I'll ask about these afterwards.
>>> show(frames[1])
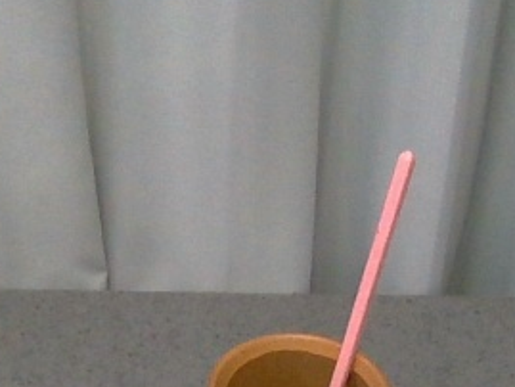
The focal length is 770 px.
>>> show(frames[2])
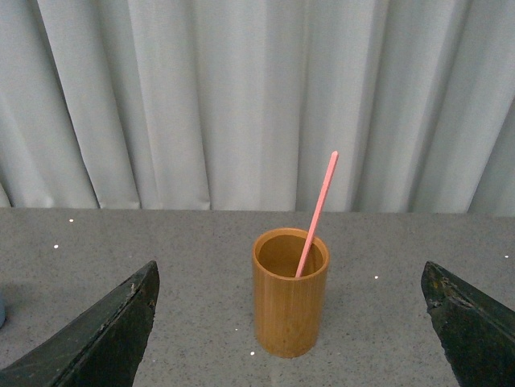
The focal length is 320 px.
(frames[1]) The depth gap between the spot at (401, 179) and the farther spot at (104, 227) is 11.3 in.
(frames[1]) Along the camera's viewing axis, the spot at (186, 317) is 23.5 in out.
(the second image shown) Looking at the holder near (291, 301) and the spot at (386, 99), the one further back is the spot at (386, 99).
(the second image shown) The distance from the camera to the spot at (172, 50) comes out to 18.9 in.
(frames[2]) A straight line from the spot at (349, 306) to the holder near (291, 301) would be 6.0 in long.
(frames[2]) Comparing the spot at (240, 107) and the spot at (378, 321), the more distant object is the spot at (240, 107).
